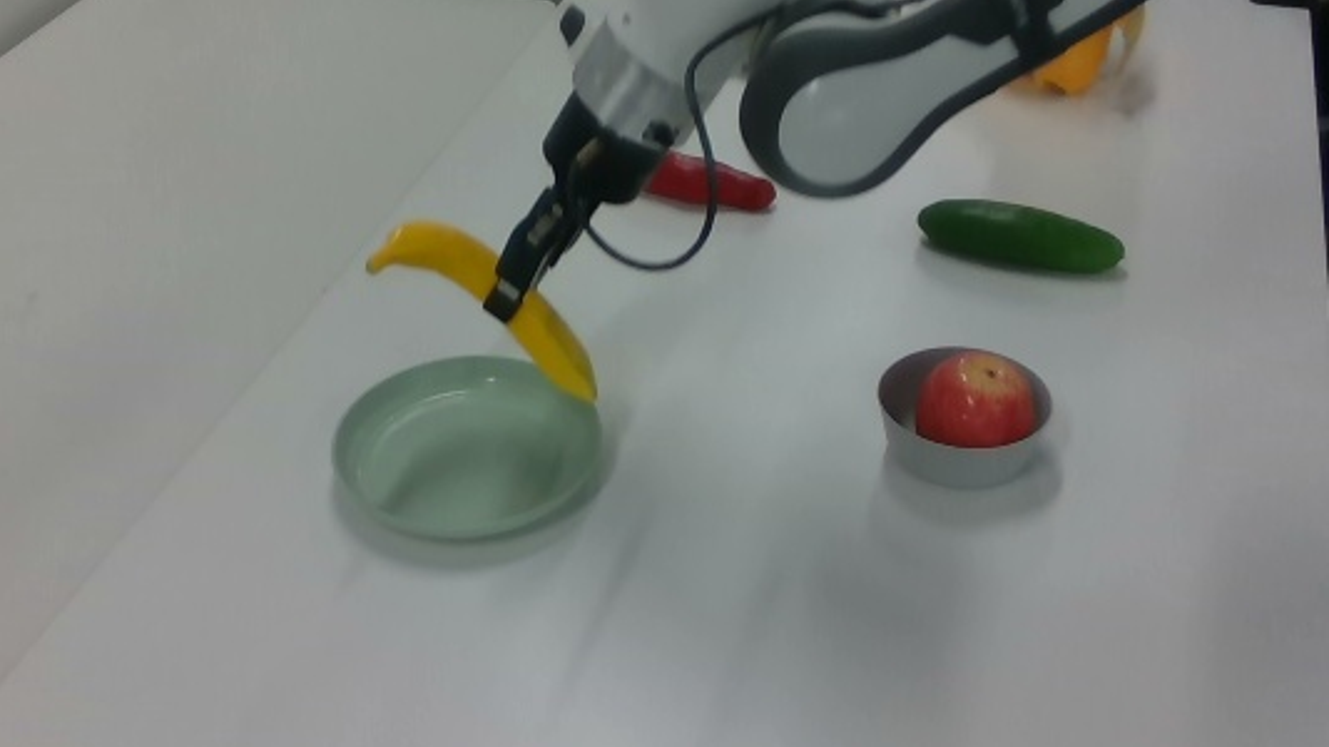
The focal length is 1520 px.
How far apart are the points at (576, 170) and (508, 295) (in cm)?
11.6
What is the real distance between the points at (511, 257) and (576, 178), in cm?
7.0
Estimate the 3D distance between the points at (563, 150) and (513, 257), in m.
0.079
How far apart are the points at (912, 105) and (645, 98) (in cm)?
17.4
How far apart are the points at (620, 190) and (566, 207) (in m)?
0.038
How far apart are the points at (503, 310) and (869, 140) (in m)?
0.315
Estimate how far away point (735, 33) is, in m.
0.915
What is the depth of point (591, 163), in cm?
97.9
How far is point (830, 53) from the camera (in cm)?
83.6
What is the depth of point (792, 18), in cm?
89.0
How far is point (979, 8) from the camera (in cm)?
81.5
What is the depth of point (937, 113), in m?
0.844
